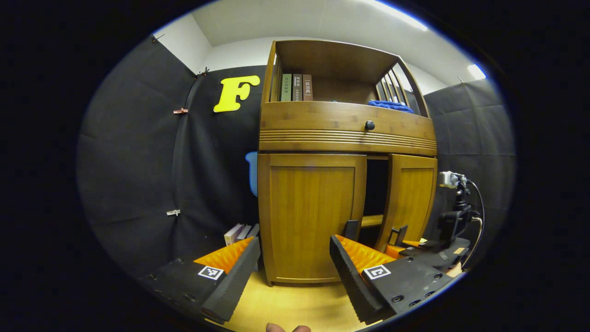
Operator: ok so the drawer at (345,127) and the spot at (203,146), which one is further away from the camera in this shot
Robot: Looks like the spot at (203,146).
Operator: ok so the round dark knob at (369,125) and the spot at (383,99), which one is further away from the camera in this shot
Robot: Looks like the spot at (383,99).
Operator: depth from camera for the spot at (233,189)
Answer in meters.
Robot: The depth is 0.810 m.
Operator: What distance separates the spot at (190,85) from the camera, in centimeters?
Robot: Approximately 69.3 cm.
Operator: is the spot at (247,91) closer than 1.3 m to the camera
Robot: Yes.
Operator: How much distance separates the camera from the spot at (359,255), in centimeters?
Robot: Roughly 9.5 cm.
